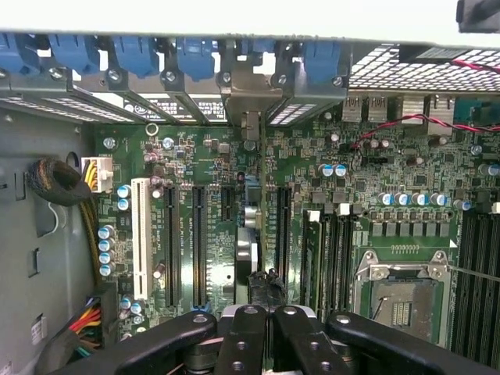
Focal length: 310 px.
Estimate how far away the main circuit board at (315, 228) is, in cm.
23.4
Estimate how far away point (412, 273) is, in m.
0.23
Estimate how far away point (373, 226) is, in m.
0.23
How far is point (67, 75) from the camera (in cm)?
11.0
